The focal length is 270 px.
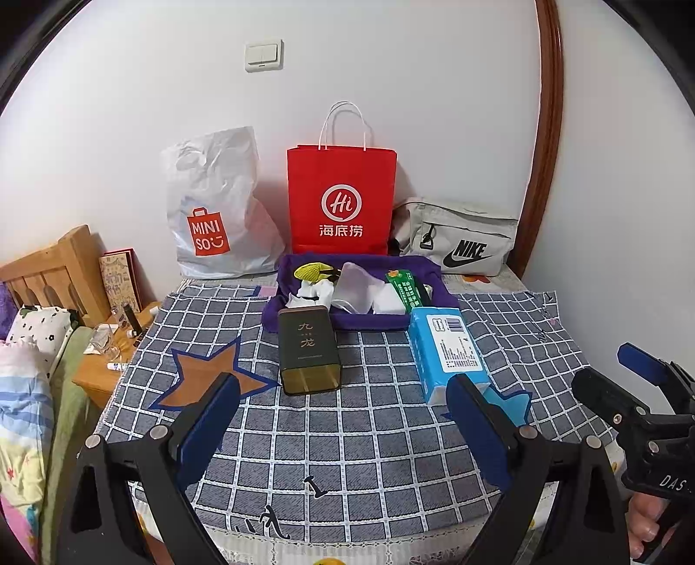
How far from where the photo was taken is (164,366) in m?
0.361

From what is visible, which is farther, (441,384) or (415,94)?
(415,94)

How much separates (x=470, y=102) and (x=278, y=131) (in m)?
0.506

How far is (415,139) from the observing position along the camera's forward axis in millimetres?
571

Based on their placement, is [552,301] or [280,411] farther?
[552,301]

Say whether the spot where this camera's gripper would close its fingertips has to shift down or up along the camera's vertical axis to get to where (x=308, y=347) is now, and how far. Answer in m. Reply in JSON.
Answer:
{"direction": "down", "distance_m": 0.025}

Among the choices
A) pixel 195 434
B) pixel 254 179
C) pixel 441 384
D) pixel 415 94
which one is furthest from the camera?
pixel 415 94

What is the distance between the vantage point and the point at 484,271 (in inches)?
25.08

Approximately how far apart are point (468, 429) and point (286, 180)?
66.2 cm

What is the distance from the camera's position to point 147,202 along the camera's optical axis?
58.1cm

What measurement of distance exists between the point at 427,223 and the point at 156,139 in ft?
2.458

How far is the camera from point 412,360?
0.419 metres

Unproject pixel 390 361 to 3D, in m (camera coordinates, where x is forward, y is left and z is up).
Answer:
(0.416, -0.075, -0.094)

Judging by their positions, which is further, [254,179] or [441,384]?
[254,179]

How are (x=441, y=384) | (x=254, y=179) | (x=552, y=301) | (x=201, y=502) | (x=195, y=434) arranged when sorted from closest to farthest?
(x=195, y=434) < (x=201, y=502) < (x=441, y=384) < (x=254, y=179) < (x=552, y=301)

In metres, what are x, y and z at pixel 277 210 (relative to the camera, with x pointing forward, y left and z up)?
(0.659, 0.173, 0.241)

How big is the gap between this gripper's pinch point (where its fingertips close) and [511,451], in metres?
0.088

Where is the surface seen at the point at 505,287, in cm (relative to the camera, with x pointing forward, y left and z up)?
(62.0, -43.2, 4.0)

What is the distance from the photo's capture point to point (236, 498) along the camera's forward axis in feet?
0.740

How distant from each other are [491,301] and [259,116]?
70.9 cm

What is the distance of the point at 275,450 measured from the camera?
0.939 ft

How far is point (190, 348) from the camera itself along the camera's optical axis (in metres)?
0.400

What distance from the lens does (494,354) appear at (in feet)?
1.370

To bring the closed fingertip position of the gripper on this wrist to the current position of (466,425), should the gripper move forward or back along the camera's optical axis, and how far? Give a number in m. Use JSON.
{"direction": "back", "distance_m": 0.042}

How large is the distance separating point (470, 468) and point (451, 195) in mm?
666

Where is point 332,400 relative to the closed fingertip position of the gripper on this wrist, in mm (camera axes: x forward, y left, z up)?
(224, 16, -101)

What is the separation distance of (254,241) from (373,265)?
0.896 ft
